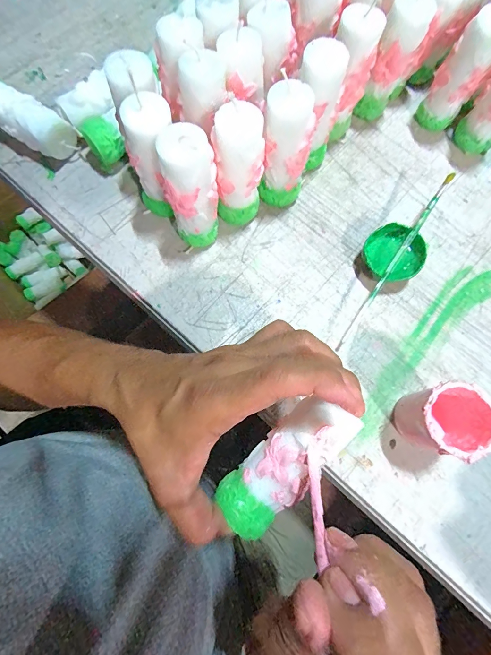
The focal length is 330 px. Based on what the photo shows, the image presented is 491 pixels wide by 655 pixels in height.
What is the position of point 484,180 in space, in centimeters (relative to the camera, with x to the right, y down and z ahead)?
(26.1, -16.1, 36.6)

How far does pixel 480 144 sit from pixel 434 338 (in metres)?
0.22

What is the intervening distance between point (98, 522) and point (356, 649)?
0.691ft

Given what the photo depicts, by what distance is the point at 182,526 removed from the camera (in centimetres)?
19.9

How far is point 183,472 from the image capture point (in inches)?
7.81

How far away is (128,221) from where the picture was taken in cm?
33.7

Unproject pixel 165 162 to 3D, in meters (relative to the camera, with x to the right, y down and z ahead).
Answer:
(-0.056, -0.116, 0.236)

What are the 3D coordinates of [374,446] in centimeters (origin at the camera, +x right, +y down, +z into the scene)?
(11.0, 10.1, 28.5)

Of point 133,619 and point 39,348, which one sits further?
point 39,348

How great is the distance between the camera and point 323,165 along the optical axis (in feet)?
1.19

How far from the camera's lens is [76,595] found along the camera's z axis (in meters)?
0.20

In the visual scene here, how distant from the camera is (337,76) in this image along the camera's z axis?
27.5cm

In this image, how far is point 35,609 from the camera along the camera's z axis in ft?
0.60

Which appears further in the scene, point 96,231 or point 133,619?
point 96,231

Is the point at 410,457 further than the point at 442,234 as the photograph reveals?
No

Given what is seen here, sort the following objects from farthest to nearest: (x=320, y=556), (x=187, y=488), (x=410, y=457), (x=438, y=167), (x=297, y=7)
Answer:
(x=438, y=167)
(x=297, y=7)
(x=410, y=457)
(x=187, y=488)
(x=320, y=556)

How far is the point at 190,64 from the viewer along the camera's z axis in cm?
25.7

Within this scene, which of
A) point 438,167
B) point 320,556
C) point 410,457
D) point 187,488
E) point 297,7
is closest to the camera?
point 320,556

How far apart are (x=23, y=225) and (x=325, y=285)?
3.622ft

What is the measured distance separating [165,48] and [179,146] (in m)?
0.10

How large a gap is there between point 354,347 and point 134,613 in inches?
10.13

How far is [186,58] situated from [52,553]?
357 mm

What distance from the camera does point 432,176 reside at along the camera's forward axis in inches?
14.29
